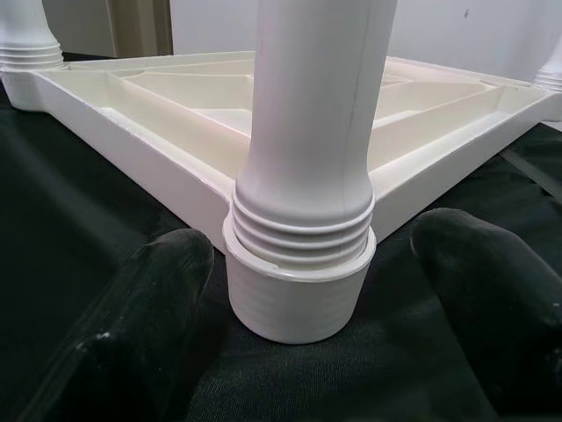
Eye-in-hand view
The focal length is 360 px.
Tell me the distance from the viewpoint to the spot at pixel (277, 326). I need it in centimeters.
The depth is 11.2 centimeters.
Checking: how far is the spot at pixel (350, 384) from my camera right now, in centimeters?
The spot at pixel (350, 384) sits about 10.4 centimeters away.
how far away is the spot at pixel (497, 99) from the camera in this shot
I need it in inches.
Estimated at 14.8 inches.
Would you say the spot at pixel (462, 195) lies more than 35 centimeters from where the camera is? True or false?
False
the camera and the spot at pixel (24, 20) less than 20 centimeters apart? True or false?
False
